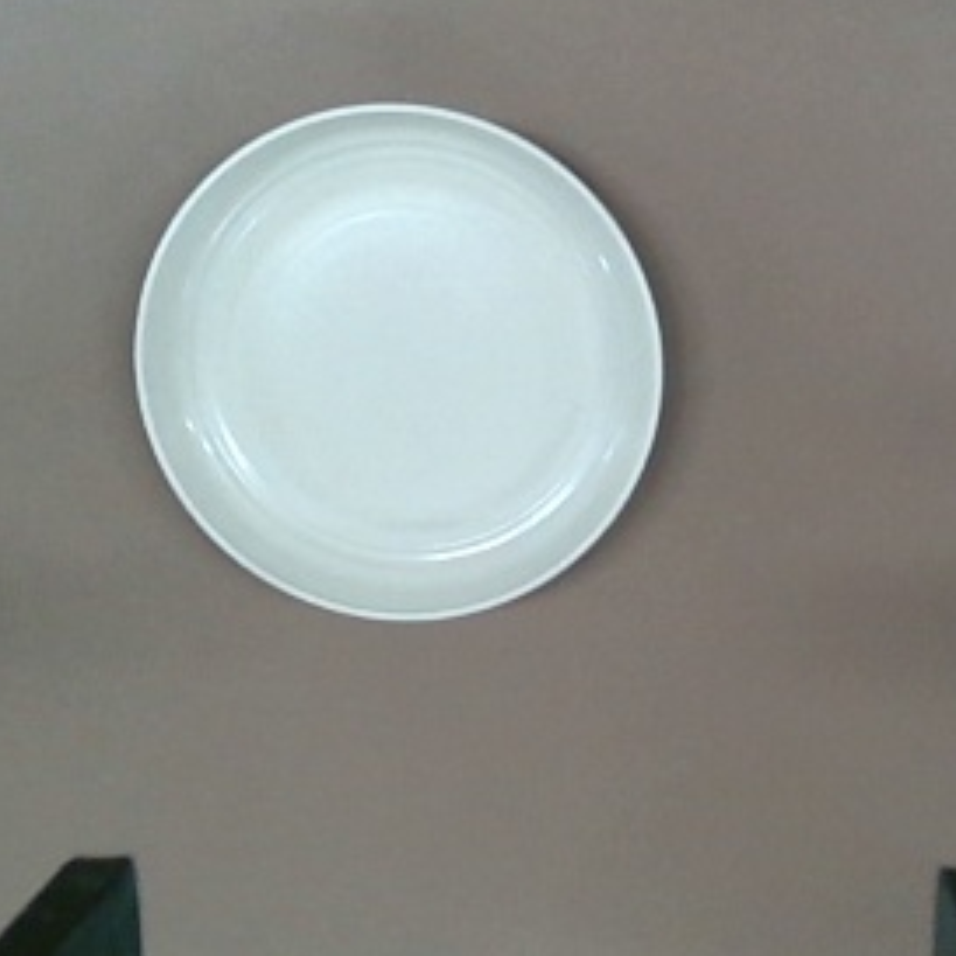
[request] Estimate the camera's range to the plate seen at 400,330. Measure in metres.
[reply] 0.530
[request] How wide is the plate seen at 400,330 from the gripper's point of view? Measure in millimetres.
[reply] 198
